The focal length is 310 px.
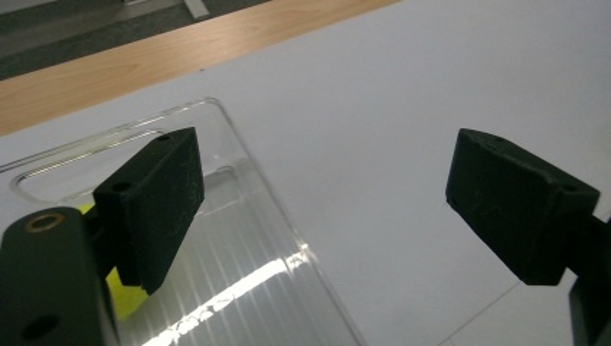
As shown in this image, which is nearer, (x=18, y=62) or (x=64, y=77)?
(x=64, y=77)

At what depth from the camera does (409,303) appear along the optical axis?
0.206m

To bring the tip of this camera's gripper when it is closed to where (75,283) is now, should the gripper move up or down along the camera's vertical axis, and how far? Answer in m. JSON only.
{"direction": "down", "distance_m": 0.023}

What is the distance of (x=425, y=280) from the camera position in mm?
214

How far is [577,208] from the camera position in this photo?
0.215ft

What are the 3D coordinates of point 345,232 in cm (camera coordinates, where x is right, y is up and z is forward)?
(2.9, -4.4, 22.9)

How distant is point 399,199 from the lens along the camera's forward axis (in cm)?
24.5

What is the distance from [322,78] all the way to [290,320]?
8.62 inches

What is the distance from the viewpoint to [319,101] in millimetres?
293

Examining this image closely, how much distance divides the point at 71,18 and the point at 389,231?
1.733m

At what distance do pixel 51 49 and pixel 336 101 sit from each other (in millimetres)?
1503

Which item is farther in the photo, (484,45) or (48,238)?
(484,45)

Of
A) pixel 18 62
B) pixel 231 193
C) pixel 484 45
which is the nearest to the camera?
pixel 231 193

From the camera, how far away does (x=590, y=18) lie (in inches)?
15.07

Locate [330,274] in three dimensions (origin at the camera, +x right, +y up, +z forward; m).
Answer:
(0.017, -0.069, 0.214)

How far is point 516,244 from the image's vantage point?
0.076m

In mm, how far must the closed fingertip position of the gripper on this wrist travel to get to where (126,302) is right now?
135

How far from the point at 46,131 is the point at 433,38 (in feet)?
1.282

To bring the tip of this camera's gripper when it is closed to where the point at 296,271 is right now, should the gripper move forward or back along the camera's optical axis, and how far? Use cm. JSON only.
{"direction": "forward", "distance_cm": 10.5}

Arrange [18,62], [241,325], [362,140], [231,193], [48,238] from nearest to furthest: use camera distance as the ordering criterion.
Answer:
1. [48,238]
2. [241,325]
3. [231,193]
4. [362,140]
5. [18,62]

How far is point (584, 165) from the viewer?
27.1 cm

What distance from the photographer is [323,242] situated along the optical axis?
224 mm

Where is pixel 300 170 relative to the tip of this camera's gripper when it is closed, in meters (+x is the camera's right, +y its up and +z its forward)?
(-0.009, -0.003, 0.146)

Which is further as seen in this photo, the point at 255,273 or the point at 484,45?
the point at 484,45

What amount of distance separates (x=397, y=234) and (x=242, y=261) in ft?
0.370

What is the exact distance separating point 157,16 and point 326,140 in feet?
4.914

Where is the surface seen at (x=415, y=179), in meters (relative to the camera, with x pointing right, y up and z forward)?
(0.090, -0.005, 0.255)
